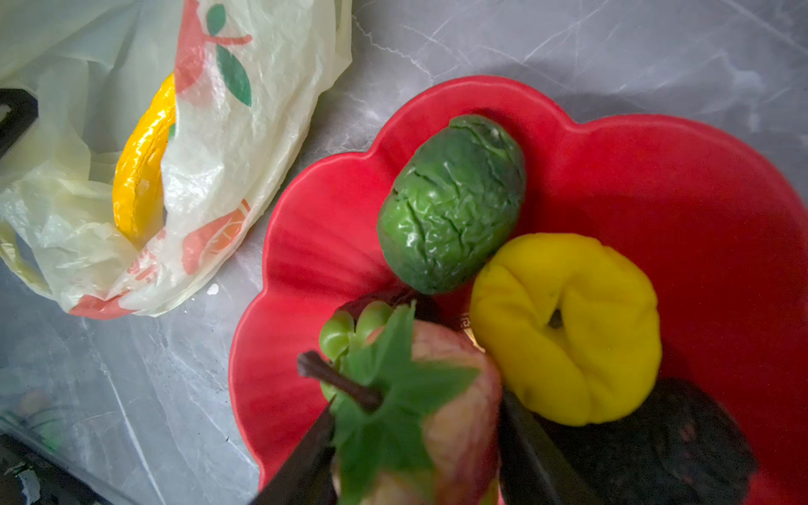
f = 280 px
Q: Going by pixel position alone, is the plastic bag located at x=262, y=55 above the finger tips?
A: Yes.
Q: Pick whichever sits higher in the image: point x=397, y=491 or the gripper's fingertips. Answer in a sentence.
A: In the image, the gripper's fingertips appear higher than point x=397, y=491.
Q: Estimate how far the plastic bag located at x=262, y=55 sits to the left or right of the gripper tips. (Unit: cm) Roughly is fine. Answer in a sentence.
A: The left-right offset of the plastic bag located at x=262, y=55 with respect to the end effector is 7 cm to the left.
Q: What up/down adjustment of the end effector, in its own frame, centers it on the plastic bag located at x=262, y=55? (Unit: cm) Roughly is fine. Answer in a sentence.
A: The up/down move of the end effector in its own frame that lines it up with the plastic bag located at x=262, y=55 is 10 cm up.
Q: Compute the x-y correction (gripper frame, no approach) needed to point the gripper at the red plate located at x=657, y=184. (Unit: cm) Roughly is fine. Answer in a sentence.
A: The sideways and vertical offset from the gripper's axis to the red plate located at x=657, y=184 is 9 cm to the right and 6 cm up.
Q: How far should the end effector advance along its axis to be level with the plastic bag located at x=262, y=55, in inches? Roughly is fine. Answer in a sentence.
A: The approach depth from the fingertips to the plastic bag located at x=262, y=55 is about 3 in.
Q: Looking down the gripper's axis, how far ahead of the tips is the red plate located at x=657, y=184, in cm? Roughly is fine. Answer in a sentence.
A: The approach-axis offset between the TCP and the red plate located at x=657, y=184 is 4 cm.
